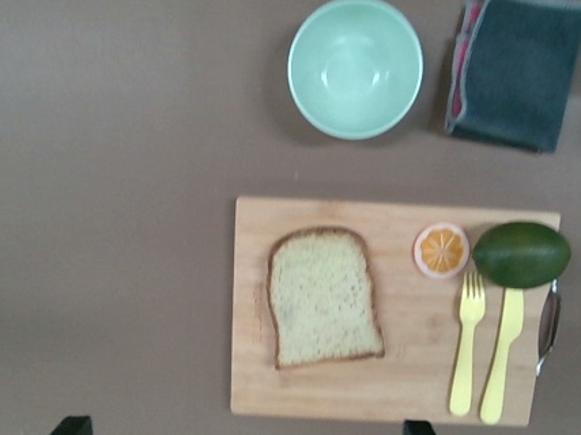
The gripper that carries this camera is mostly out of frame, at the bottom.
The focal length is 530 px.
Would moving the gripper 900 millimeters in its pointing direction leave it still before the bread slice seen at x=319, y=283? no
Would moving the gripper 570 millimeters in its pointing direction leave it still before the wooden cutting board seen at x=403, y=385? no
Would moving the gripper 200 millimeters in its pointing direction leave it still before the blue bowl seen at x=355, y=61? yes
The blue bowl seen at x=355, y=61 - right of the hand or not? yes
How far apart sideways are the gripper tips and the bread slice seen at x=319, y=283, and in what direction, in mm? right 47
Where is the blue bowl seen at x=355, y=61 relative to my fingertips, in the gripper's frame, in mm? right 79, up 192, forward 365
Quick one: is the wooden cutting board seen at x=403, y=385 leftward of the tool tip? no
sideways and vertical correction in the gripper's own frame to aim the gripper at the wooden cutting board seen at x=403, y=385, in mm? right 140, down 143
